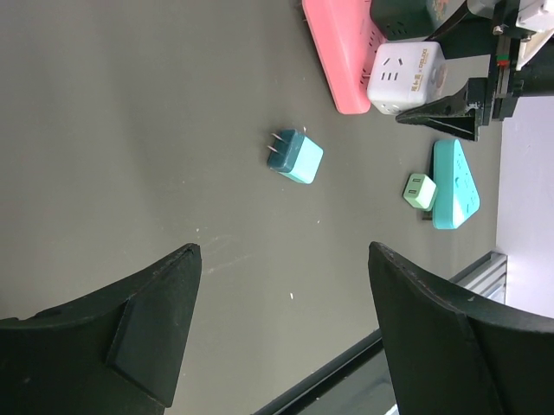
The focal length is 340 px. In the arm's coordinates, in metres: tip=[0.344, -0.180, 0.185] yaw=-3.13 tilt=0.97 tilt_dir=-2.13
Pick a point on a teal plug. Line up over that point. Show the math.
Teal plug: at (295, 157)
Where the gripper would land: (162, 214)
Error right in the image ≈ 0.120 m
Error up in the image ≈ 0.049 m
Image right, in the arm's axes = (cos(yaw), sin(yaw)) = (cos(-3.13), sin(-3.13)) = (-1.000, -0.012)
Image up, in the arm's axes = (-sin(yaw), cos(yaw)) = (0.012, -1.000)
Move = error right · image right + error up · image up = 0.120 · (-1.000, -0.012) + 0.049 · (0.012, -1.000) = (-0.119, -0.050) m
New position = tip + move = (0.344, -0.180) + (-0.119, -0.050) = (0.225, -0.230) m
Distance to move = √((-0.119)² + (-0.050)²) = 0.129 m
Lined up before moving (within 0.02 m)? 0.129 ≥ 0.02, so no
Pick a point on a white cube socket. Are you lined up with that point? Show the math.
White cube socket: at (409, 75)
Where the gripper would land: (162, 214)
Error right in the image ≈ 0.197 m
Error up in the image ≈ 0.123 m
Image right, in the arm's axes = (cos(yaw), sin(yaw)) = (cos(-3.13), sin(-3.13)) = (-1.000, -0.012)
Image up, in the arm's axes = (-sin(yaw), cos(yaw)) = (0.012, -1.000)
Move = error right · image right + error up · image up = 0.197 · (-1.000, -0.012) + 0.123 · (0.012, -1.000) = (-0.196, -0.125) m
New position = tip + move = (0.344, -0.180) + (-0.196, -0.125) = (0.148, -0.305) m
Distance to move = √((-0.196)² + (-0.125)²) = 0.232 m
Lined up (within 0.02 m)? 0.232 ≥ 0.02, so no
